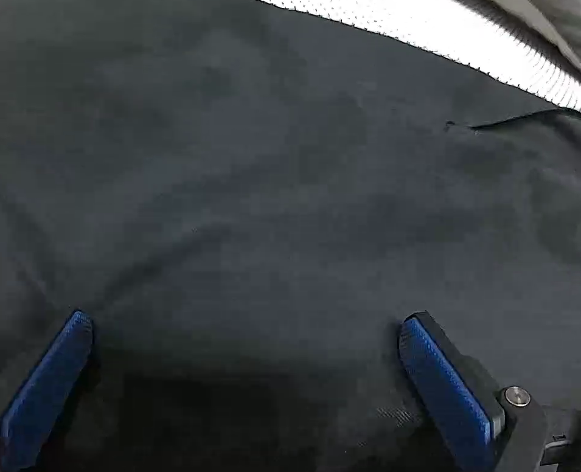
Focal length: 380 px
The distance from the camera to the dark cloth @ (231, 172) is 13.1 centimeters.
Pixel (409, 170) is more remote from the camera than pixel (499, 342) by 2.9 centimeters.
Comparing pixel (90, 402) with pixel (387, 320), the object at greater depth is pixel (387, 320).
